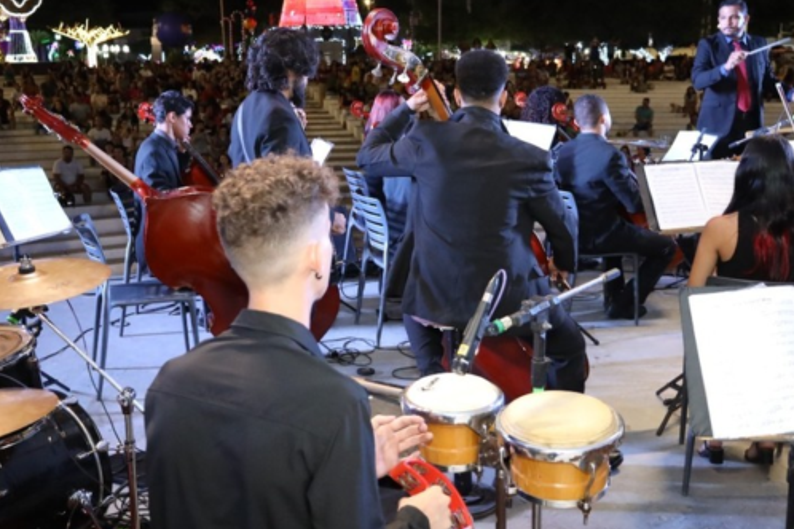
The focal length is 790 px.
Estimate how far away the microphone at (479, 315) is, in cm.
256.1
